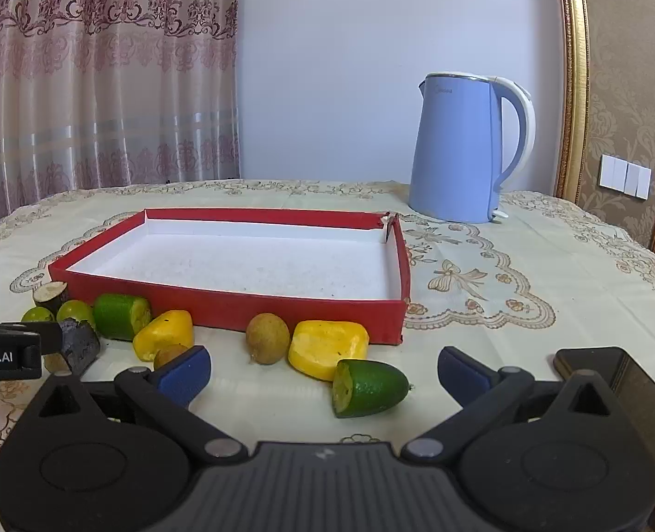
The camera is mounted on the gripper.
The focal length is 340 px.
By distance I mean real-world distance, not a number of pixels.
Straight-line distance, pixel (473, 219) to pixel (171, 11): 128.0 centimeters.
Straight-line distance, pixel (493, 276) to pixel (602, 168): 72.9 centimeters.
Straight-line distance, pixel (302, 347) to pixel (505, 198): 61.8 centimeters.
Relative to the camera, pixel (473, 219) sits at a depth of 49.1 centimeters.
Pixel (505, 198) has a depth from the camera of 64.4 centimeters.
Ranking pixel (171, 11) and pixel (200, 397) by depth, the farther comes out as pixel (171, 11).
